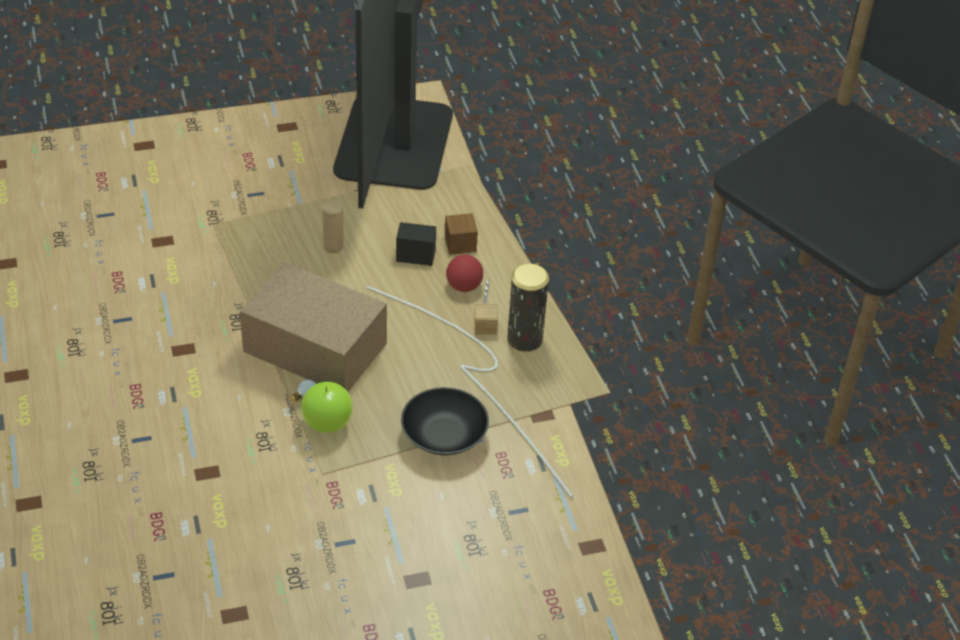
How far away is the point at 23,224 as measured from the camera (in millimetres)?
2614

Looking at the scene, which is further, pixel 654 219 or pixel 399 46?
pixel 654 219

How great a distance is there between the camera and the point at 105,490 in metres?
2.254

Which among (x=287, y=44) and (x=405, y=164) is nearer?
(x=405, y=164)

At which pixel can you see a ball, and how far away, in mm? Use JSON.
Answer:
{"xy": [464, 273], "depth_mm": 2505}

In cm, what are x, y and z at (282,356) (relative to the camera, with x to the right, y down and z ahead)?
(-28.1, 5.2, 240.0)

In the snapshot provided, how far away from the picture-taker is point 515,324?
7.958ft

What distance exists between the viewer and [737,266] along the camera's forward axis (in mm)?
3828

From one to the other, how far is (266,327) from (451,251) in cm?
35.9

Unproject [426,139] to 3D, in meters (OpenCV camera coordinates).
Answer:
(-0.088, -0.297, 2.781)

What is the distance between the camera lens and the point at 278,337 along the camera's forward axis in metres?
2.375

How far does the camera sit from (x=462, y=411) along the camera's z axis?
2.364 meters

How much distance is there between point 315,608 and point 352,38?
8.197 ft

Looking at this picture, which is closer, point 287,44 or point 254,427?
point 254,427

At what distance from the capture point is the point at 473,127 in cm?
414.1

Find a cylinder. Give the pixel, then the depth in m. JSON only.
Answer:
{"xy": [333, 226], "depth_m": 2.554}

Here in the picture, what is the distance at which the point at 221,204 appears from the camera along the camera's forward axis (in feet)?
8.745

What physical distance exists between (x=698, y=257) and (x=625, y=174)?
0.320 metres

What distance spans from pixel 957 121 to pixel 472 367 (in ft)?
7.364
